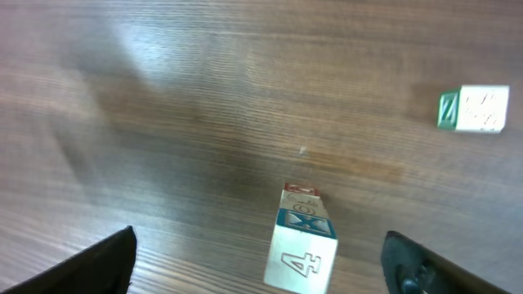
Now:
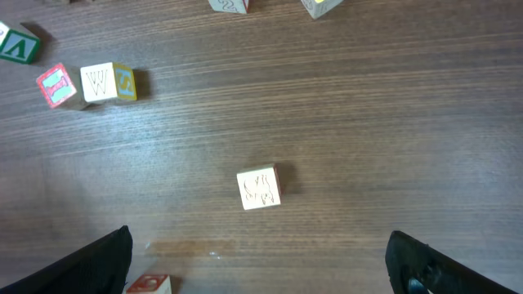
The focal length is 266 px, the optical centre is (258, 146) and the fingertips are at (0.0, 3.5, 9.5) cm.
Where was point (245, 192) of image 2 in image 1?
[465, 107]
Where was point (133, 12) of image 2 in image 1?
out of view
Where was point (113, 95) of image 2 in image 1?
out of view
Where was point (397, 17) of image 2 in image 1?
out of view
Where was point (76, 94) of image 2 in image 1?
out of view
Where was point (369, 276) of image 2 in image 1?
out of view
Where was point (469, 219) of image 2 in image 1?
out of view
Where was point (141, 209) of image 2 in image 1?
[307, 111]
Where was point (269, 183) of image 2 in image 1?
[497, 104]
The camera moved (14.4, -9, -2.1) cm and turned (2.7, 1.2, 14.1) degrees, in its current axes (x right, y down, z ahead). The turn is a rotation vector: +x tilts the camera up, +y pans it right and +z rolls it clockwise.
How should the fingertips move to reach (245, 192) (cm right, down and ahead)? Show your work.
Same point in image 1: (465, 107)
Lens distortion: small
With the camera's turn undone = (465, 107) rotated by (-2.7, -1.2, -14.1) degrees = (441, 73)
Parallax in x = 441 - 245 = 196 px
Pixels from centre = 441 - 258 = 183 px
Depth = (focal length * move right - pixels from centre * move ahead) / parallax = (266 * 14.4 - 183 * (-2.1)) / 196 = (3830.4 - (-384.3)) / 196 = 4214.7 / 196 = 21.5 cm
Right of the camera = (x - centre x) * depth / focal length = (245 - 258) * 21.5 / 266 = -1.1 cm
Down from the camera = (y - centre y) * depth / focal length = (192 - 146) * 21.5 / 266 = 3.7 cm
From the fingertips = (right, down, depth) - fingertips = (-1.1, 3.7, 21.5) - (0.0, 3.5, 9.5) = (-1.1, 0.2, 12.0) cm
If I closed now, would that point be between the fingertips? no
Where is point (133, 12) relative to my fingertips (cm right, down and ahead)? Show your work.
Same point in image 1: out of view, so can't triangulate
Estimated depth ~ 24.6 cm
Right of the camera ~ -11.7 cm
Down from the camera ~ -12.5 cm
From the fingertips = (right, down, depth) - fingertips = (-11.7, -12.5, 24.6) - (0.0, 3.5, 9.5) = (-11.7, -16.0, 15.1) cm
If I closed now, would that point be between the fingertips? no
